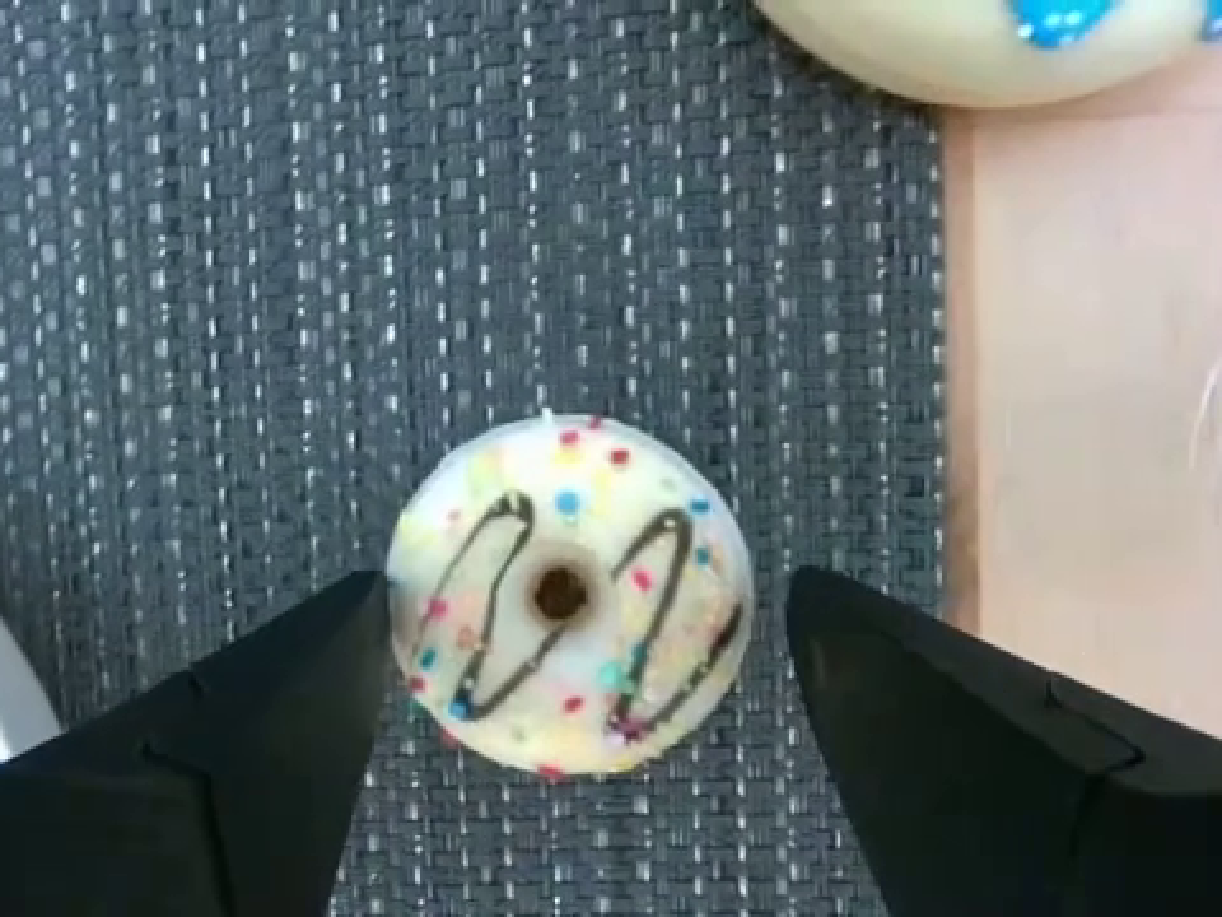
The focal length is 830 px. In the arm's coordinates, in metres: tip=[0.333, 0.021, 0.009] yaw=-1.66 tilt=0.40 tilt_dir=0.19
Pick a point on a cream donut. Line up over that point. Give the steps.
Cream donut: pixel (566, 592)
Going straight down, the gripper lands at: (596, 611)
Gap right in the image: about -0.004 m
Gap up in the image: about 0.004 m
Image right, in the arm's axes = (cos(yaw), sin(yaw)) = (cos(-1.66), sin(-1.66)) = (-0.089, -0.996)
Image up, in the arm's axes = (-sin(yaw), cos(yaw)) = (0.996, -0.089)
Move = gap right * image right + gap up * image up = -0.004 * (-0.089, -0.996) + 0.004 * (0.996, -0.089) = (0.004, 0.004) m
New position = tip + move = (0.333, 0.021) + (0.004, 0.004) = (0.337, 0.025) m
Length of the move = sqrt(0.004^2 + 0.004^2) = 0.006 m
Lined up to begin with (within 0.02 m)? 0.006 < 0.02, so yes
